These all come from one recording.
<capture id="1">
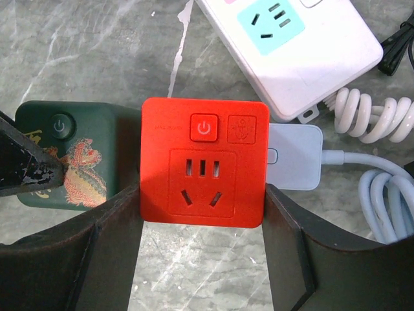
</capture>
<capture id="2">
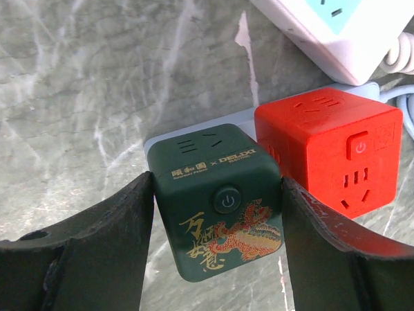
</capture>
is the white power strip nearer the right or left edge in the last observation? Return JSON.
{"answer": "right"}
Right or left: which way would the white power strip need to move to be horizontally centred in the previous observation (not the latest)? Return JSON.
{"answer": "left"}
